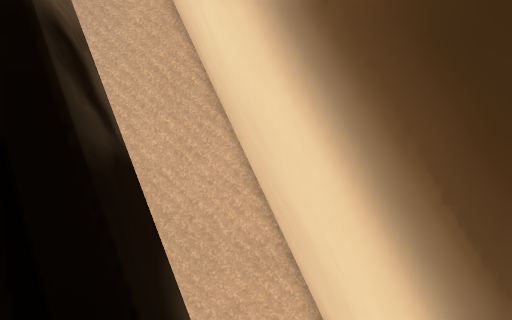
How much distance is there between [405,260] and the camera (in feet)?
0.529

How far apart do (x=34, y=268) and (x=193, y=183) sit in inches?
47.07

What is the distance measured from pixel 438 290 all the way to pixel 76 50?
5.70 inches

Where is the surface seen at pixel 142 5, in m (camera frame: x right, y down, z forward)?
(-0.437, -0.595, 1.456)

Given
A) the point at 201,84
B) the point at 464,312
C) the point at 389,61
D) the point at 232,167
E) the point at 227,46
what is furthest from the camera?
the point at 201,84

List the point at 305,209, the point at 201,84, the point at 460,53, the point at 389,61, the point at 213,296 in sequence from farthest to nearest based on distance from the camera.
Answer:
the point at 201,84
the point at 213,296
the point at 305,209
the point at 389,61
the point at 460,53

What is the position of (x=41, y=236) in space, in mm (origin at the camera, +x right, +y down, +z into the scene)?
(-38, 14, 68)

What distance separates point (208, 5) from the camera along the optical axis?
43.3 centimetres

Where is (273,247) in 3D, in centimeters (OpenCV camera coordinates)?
(5.4, 27.2, 117.6)

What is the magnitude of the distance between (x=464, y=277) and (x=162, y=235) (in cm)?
117.0

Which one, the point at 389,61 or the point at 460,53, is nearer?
the point at 460,53

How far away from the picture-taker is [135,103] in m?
1.343

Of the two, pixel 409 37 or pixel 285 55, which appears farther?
pixel 285 55

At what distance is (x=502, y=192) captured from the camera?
0.080 metres

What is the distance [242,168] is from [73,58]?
1.158 metres

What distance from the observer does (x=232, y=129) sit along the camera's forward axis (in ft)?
4.240

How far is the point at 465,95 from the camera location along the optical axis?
0.257ft

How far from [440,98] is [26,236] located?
3.55 inches

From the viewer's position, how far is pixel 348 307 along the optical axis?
419 mm

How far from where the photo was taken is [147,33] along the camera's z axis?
1420 mm

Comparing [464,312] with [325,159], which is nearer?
[464,312]

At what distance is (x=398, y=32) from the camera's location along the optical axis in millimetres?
91

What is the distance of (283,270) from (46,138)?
1142 mm
